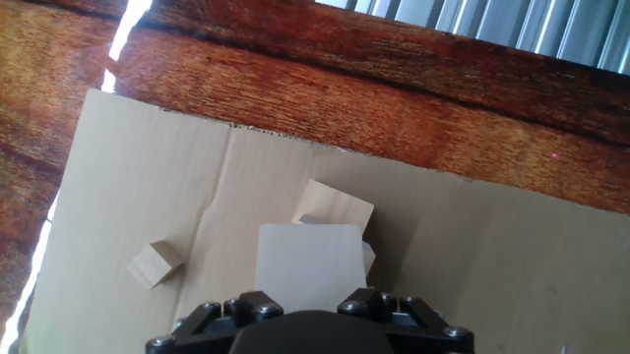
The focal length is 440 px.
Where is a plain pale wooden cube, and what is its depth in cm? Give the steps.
Position in the image: (156, 262)
Endpoints: (137, 278), (171, 248)
Apparent size = sqrt((171 - 137)^2 + (278 - 248)^2) = 45 px
Physical size ≈ 4.0 cm
Depth = focal length * physical size / apparent size = 440 * 4.0 / 45 = 39.1 cm
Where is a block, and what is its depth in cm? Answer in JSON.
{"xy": [329, 206], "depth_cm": 36.4}
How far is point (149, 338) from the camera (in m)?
0.431
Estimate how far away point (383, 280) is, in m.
0.421
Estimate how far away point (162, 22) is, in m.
0.445
